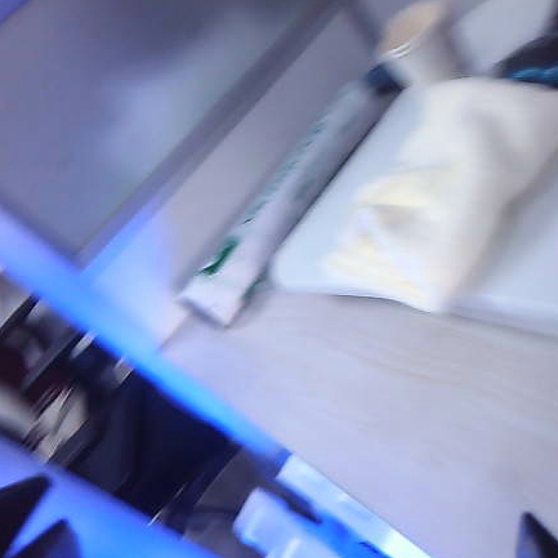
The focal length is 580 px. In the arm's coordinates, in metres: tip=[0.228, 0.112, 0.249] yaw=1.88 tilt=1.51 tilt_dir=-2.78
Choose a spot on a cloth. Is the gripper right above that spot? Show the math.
Cloth: pixel (452, 195)
Going straight down, the gripper lands: below the picture
Error right in the picture ~ -0.001 m
Error up in the picture ~ 0.331 m
Picture right, in the arm's axes = (cos(yaw), sin(yaw)) = (cos(1.88), sin(1.88)) = (-0.304, 0.953)
Picture up, in the arm's axes = (-sin(yaw), cos(yaw)) = (-0.953, -0.304)
Move = error right * picture right + error up * picture up = -0.001 * (-0.304, 0.953) + 0.331 * (-0.953, -0.304) = (-0.315, -0.102) m
New position = tip + move = (0.228, 0.112) + (-0.315, -0.102) = (-0.087, 0.010) m
Length of the move = sqrt((-0.315)**2 + (-0.102)**2) = 0.331 m
Lined up (within 0.02 m)? 0.331 >= 0.02, so no
